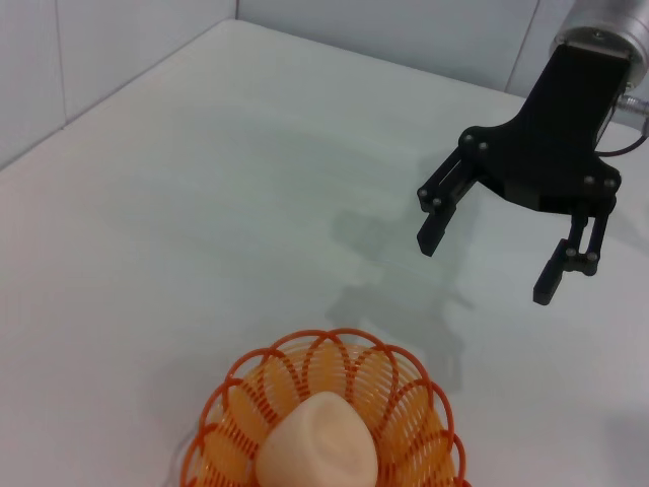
<question>Estimate the distance between the camera and the basket at (234, 391). (Unit: inches)</question>
<answer>12.5in</answer>
<question>I want to know how far the point at (207, 166) is from the camera. (Unit: inches)</question>
<answer>22.1in</answer>
<question>Ranking the pastry at (316, 448) and the point at (290, 103) by distance from the camera, which comes out farther?</question>
<answer>The point at (290, 103)</answer>
<question>Is the point at (253, 83) further away from the camera than the point at (400, 440)? Reply YES or NO.</question>
<answer>YES</answer>
<question>Can you see whether the point at (421, 42) or the point at (89, 392) is farther from the camera?</question>
<answer>The point at (421, 42)</answer>
<question>Now find how far the point at (89, 392) is from the pastry at (316, 448). (Unit: inches)</question>
<answer>6.0in</answer>
<question>Give me the depth of the point at (496, 259). (Unit: inches)</question>
<answer>20.7in</answer>
<question>Compute the norm of the vector from the point at (207, 166) to the basket at (234, 391). (Unit: inches)</question>
<answer>11.5in</answer>
